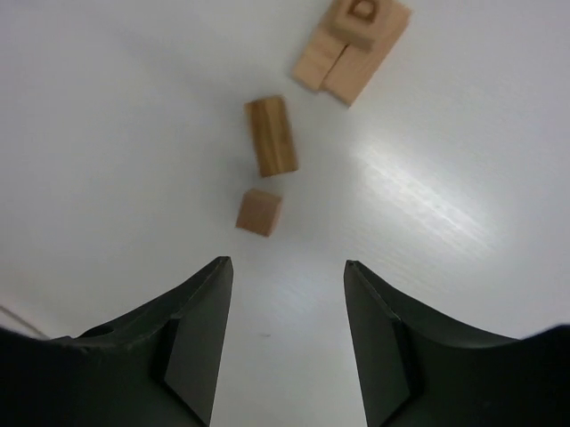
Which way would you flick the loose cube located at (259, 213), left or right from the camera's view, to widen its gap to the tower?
left

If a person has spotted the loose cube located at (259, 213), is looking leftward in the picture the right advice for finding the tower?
no

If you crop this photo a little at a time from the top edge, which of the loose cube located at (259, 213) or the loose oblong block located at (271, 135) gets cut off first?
the loose oblong block

